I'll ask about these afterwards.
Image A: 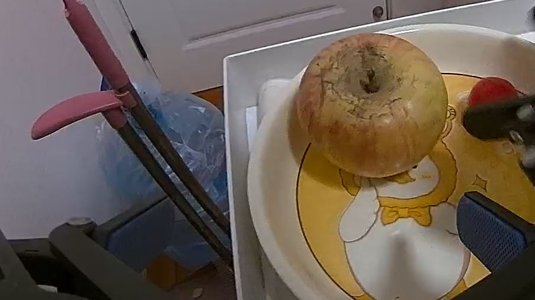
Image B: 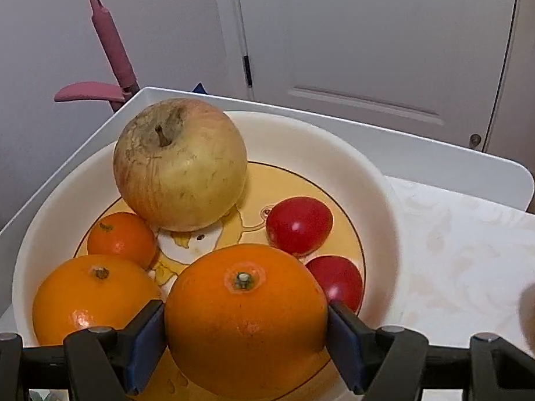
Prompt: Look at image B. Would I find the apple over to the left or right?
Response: left

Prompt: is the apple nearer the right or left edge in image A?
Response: right

